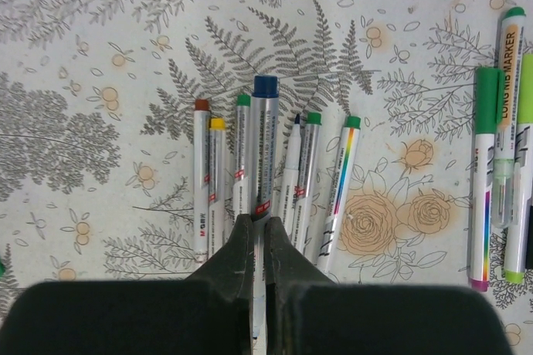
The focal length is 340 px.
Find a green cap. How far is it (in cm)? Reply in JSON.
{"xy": [488, 75], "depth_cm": 20.2}
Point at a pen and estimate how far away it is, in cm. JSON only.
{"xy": [531, 59], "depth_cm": 19.9}
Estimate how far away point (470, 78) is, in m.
0.212
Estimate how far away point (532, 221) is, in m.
0.205
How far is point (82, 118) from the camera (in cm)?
23.1
